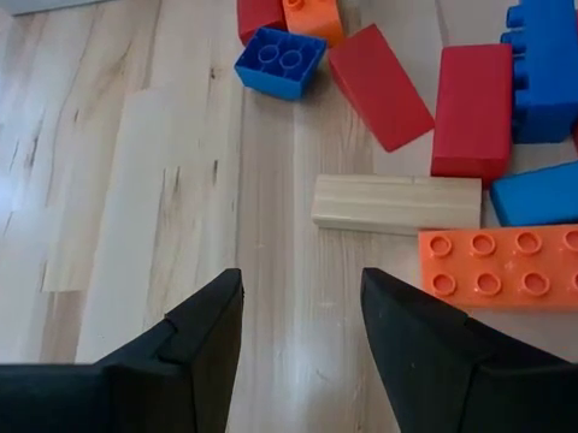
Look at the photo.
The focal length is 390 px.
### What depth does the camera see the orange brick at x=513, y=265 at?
The orange brick at x=513, y=265 has a depth from the camera of 157 millimetres.

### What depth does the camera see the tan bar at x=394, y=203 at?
The tan bar at x=394, y=203 has a depth from the camera of 184 millimetres.

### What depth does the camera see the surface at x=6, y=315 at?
The surface at x=6, y=315 has a depth from the camera of 242 millimetres.

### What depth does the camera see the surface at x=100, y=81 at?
The surface at x=100, y=81 has a depth from the camera of 301 millimetres.

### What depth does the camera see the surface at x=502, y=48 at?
The surface at x=502, y=48 has a depth from the camera of 182 millimetres.

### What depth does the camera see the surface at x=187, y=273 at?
The surface at x=187, y=273 has a depth from the camera of 218 millimetres.

